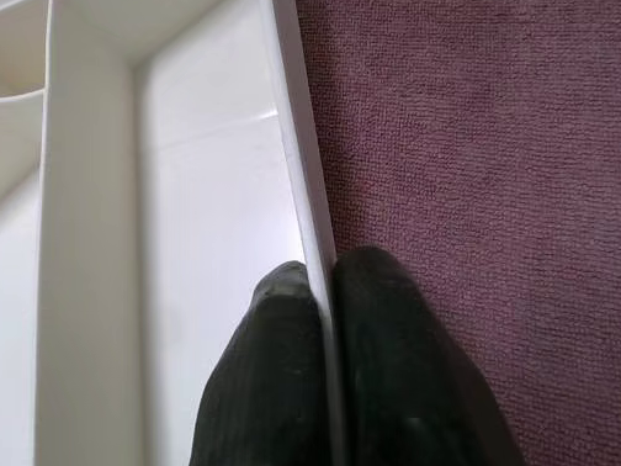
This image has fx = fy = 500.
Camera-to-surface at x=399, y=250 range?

4.4 in

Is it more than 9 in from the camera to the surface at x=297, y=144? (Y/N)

N

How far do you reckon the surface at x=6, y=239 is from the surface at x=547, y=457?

6.5 in

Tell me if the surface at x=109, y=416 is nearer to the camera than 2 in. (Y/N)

N

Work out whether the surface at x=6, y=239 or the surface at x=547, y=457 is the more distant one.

the surface at x=6, y=239

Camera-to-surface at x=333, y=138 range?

5.1 in

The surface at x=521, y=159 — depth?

4.4 in

